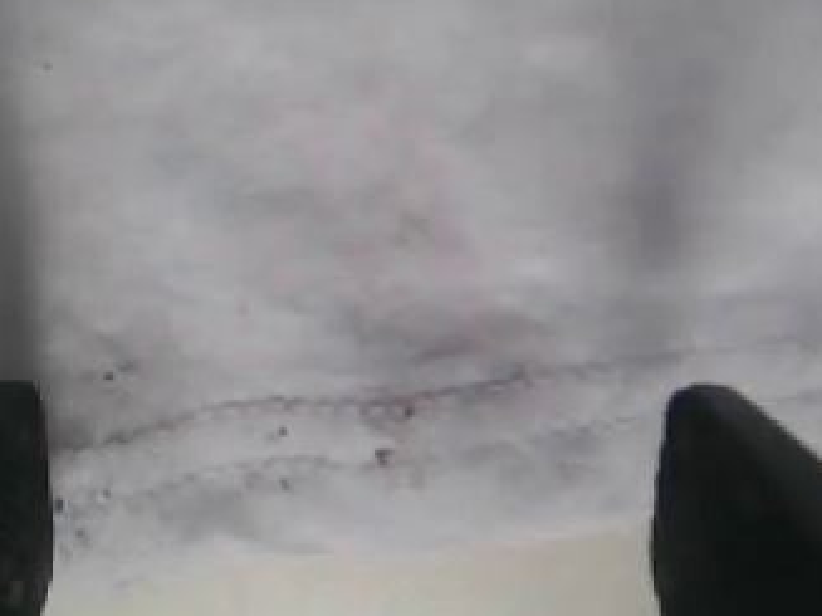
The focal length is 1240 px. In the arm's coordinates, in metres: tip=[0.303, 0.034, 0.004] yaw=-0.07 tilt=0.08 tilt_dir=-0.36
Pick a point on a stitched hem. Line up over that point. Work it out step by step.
Stitched hem: pixel (380, 406)
Going straight down, the gripper lands at: (330, 354)
Error right in the picture ≈ 0.007 m
Error up in the picture ≈ -0.008 m
Picture right, in the arm's axes = (cos(yaw), sin(yaw)) = (cos(-0.07), sin(-0.07)) = (0.998, -0.070)
Picture up, in the arm's axes = (-sin(yaw), cos(yaw)) = (0.070, 0.998)
Move = error right × picture right + error up × picture up = 0.007 × (0.998, -0.070) + (-0.008) × (0.070, 0.998) = (0.006, -0.008) m
New position = tip + move = (0.303, 0.034) + (0.006, -0.008) = (0.309, 0.026) m
Length of the move = √(0.006² + (-0.008)²) = 0.010 m
Already lined up (within 0.02 m)? 0.010 < 0.02, so yes
